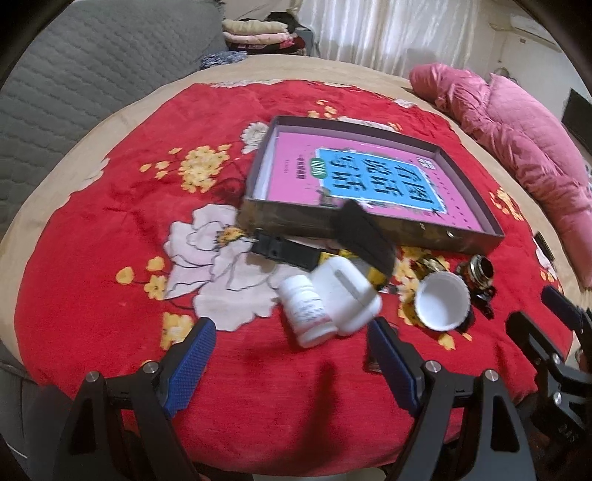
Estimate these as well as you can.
Please report the distance between the lens and the white pill bottle at (307,315). (Unit: millimetres) A rough figure will do. Just the number.
Answer:
142
Need the farther of the white rounded case at (344,292) and the point at (420,135) from the camera.
Answer:
point at (420,135)
The point at (382,424) or the point at (471,167): which one is farther away from the camera?
Answer:
point at (471,167)
Which object has the greater depth, the point at (283,127) or the point at (128,285)?
Answer:
point at (283,127)
please estimate depth for the point at (437,277)
(Unit: millimetres) A rough figure will do. Just the number.
Answer:
165
I need to know: is the point at (211,324) over 60 millimetres from the camera? Return a boolean.
Answer:
true
